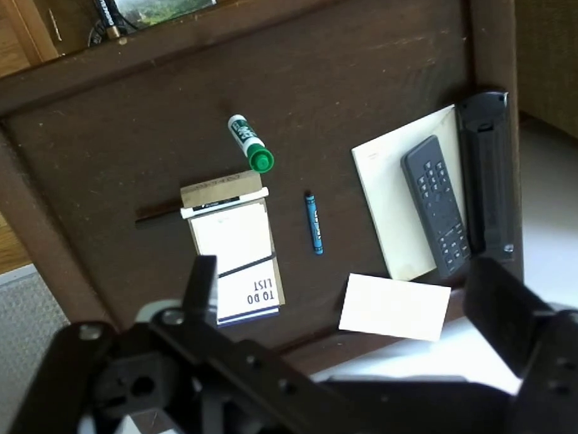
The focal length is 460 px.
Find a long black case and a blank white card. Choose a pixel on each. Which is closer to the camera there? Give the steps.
Long black case: pixel (485, 178), depth ≈ 48.0 cm
Blank white card: pixel (393, 306), depth ≈ 56.6 cm
Compare the depths: 48.0 < 56.6
Answer: long black case
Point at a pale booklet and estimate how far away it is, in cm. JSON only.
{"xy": [384, 190], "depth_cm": 50.3}
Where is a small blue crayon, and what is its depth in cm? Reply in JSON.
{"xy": [314, 224], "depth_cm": 50.6}
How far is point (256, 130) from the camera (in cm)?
45.5
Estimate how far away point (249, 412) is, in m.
0.085
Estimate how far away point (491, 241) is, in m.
0.519
